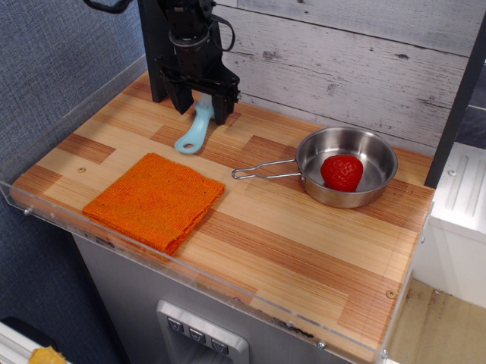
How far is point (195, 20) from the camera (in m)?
0.435
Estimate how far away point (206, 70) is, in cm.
48.9
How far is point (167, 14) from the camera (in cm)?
44.9
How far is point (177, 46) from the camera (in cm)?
45.6
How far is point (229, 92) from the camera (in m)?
0.500
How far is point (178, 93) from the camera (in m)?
0.532
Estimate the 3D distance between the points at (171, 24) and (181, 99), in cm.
11.3
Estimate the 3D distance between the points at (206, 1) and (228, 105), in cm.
13.0
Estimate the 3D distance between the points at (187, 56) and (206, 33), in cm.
3.1
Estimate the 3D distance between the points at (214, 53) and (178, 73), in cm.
5.4
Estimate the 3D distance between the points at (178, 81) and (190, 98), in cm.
4.2
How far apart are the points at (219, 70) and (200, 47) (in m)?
0.039
